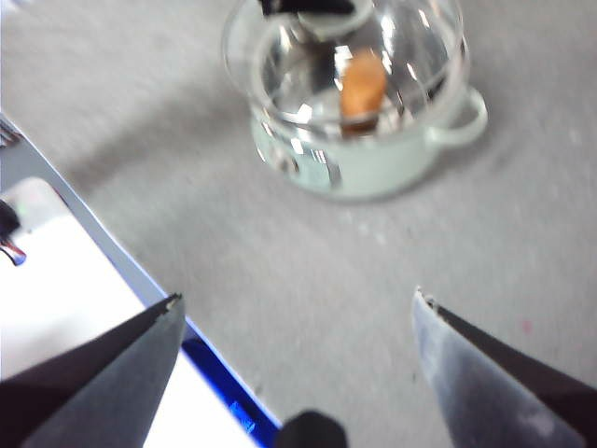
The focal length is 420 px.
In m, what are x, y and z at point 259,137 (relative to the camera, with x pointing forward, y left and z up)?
(0.471, 0.052, 0.095)

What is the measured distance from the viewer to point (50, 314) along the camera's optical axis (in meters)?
0.49

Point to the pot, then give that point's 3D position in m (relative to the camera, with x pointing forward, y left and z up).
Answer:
[372,159], at (0.426, -0.068, 0.064)

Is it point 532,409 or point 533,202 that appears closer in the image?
point 532,409

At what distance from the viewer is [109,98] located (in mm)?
624

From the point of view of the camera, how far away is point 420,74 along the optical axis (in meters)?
0.51

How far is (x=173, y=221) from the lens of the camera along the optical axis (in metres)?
0.53

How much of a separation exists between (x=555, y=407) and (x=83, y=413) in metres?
0.09

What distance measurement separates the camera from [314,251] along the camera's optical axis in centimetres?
50.1

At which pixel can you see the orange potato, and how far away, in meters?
(363, 85), 0.472 meters

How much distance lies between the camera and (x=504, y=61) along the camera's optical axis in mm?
599

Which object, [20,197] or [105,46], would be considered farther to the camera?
[105,46]

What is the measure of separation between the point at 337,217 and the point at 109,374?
0.44 m

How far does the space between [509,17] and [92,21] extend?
663 millimetres

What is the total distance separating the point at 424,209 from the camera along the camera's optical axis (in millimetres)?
514

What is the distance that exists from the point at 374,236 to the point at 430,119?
155 mm

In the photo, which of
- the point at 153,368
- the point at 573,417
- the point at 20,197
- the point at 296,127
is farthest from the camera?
the point at 20,197

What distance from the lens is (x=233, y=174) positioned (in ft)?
1.82

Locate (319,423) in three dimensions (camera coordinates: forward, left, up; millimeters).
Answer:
(130, -4, -62)
